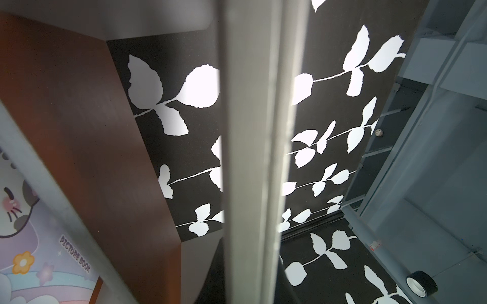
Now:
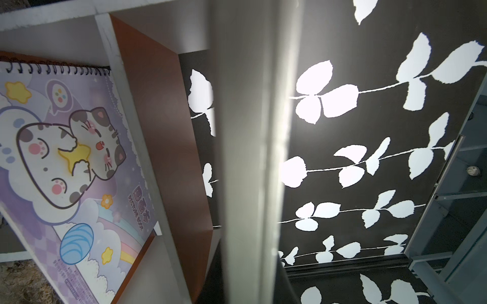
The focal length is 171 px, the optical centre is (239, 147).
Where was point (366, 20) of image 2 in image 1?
[321, 8]
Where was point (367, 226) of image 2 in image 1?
[315, 195]
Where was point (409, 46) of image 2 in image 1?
[354, 38]
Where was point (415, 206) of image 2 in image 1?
[349, 173]
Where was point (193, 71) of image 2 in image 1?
[131, 57]
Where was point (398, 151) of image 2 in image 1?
[340, 131]
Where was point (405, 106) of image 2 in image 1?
[347, 93]
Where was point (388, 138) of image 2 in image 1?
[334, 121]
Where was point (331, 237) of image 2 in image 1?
[288, 210]
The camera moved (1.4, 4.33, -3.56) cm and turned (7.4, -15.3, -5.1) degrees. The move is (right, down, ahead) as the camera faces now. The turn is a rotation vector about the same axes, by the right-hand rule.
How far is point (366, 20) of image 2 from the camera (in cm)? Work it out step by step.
Same point in image 1: (321, 8)
Lens distortion: small, but non-square pixels can throw off triangulation
Estimated depth ≈ 35.1 cm
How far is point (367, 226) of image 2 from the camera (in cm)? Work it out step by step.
Same point in image 1: (315, 195)
Lens distortion: small, but non-square pixels can throw off triangulation
Estimated depth ≈ 62.2 cm
